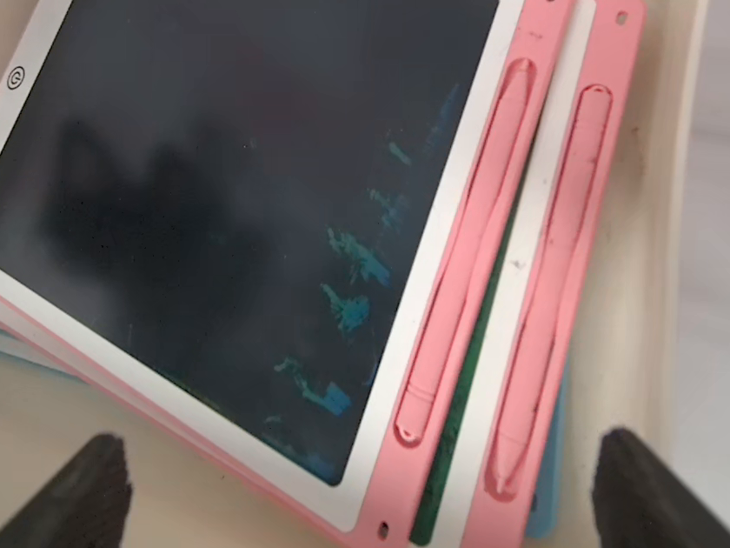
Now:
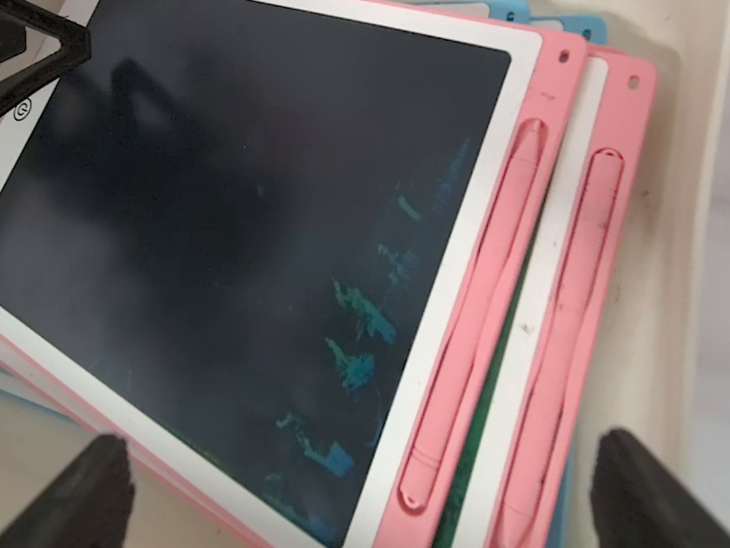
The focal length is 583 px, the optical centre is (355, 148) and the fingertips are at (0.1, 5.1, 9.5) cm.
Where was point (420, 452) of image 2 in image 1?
[415, 387]
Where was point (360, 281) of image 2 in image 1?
[353, 227]
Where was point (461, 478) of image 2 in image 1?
[455, 411]
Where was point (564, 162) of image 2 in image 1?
[553, 100]
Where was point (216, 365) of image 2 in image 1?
[215, 317]
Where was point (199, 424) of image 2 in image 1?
[200, 373]
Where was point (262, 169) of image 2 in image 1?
[255, 125]
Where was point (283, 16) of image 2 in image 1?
out of view
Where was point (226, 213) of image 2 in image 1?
[220, 170]
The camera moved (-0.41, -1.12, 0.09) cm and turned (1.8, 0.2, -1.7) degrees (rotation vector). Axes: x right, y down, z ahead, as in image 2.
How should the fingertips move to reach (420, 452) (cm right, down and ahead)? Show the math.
In image 1: (415, 387)
Lens distortion: small, but non-square pixels can throw off triangulation
Depth by eye ≈ 17.9 cm
Right of the camera ≈ 2.0 cm
Down from the camera ≈ 8.7 cm
Offset = (right, down, depth) − fingertips = (2.0, 8.7, 17.9) − (0.1, 5.1, 9.5) = (1.9, 3.6, 8.4) cm
Would closing now pinch that exact spot? no
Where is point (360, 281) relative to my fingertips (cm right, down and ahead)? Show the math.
In image 1: (353, 227)
Lens distortion: small, but non-square pixels can throw off triangulation
Depth by eye ≈ 21.0 cm
Right of the camera ≈ 0.2 cm
Down from the camera ≈ 4.5 cm
Offset = (right, down, depth) − fingertips = (0.2, 4.5, 21.0) − (0.1, 5.1, 9.5) = (0.1, -0.6, 11.5) cm
Would closing now pinch that exact spot? no
